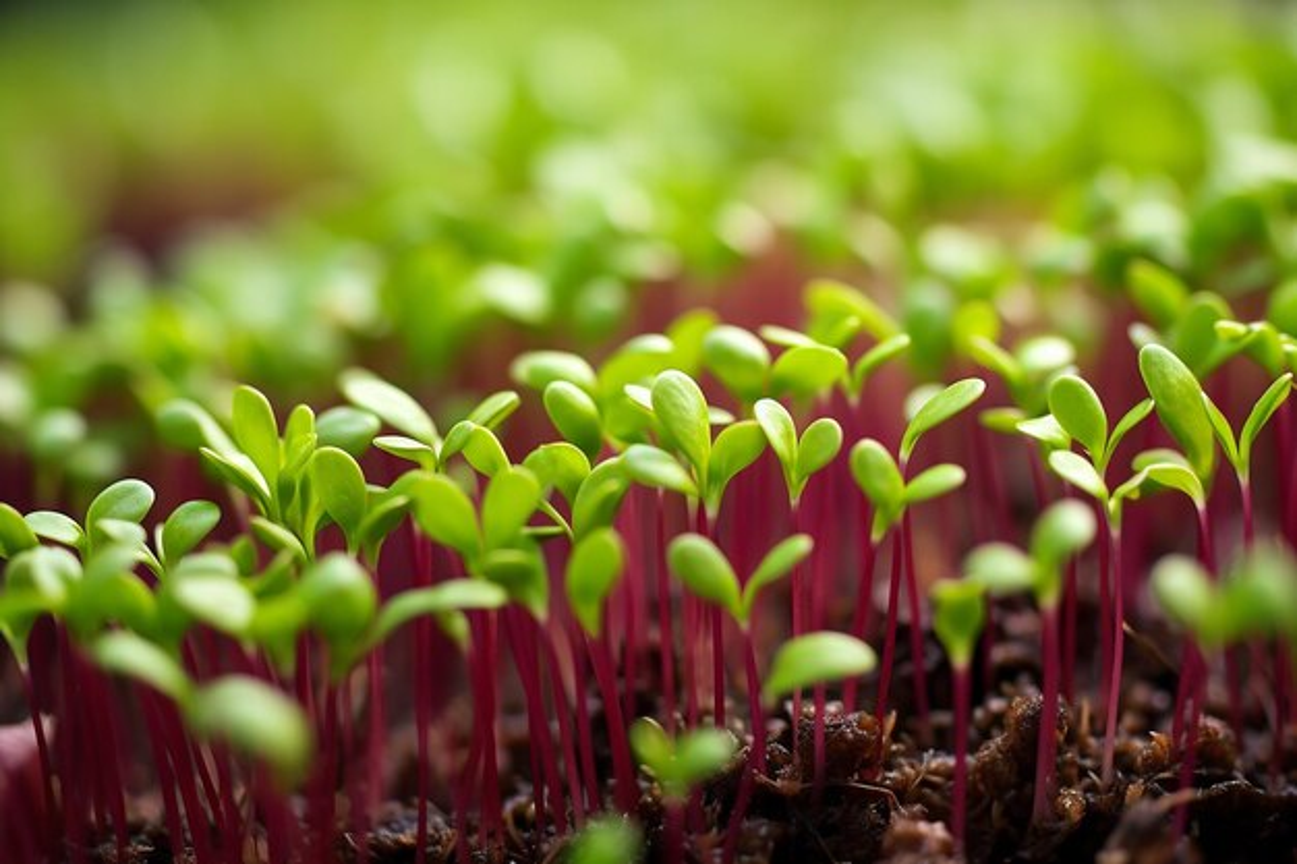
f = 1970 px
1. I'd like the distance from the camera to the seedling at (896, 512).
27.3 centimeters
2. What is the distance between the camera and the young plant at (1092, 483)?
26.6 centimeters
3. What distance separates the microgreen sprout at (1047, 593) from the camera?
25.3 centimeters
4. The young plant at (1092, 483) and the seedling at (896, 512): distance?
2.7 centimeters
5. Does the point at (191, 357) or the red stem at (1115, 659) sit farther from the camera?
The point at (191, 357)
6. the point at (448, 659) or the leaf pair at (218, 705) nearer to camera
The leaf pair at (218, 705)
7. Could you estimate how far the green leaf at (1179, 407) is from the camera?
27.8 centimeters
